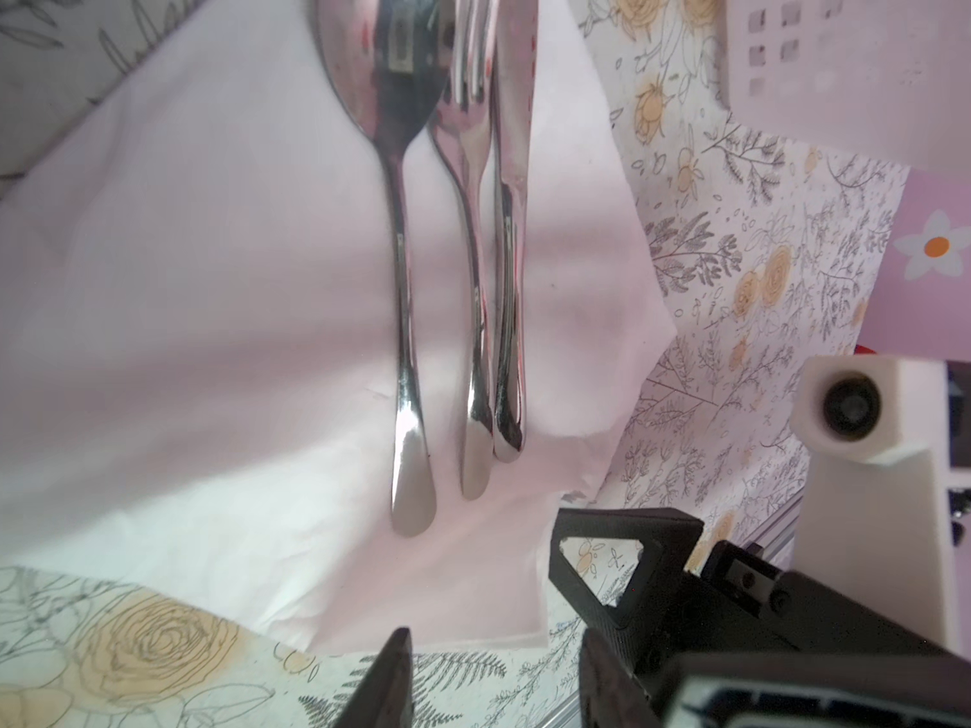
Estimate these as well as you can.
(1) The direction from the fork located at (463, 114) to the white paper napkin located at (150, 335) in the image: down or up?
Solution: down
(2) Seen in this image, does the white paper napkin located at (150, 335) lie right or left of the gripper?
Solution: left
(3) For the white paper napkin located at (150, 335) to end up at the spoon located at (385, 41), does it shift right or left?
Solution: right
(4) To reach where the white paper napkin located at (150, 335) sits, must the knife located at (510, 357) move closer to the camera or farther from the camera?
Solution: closer
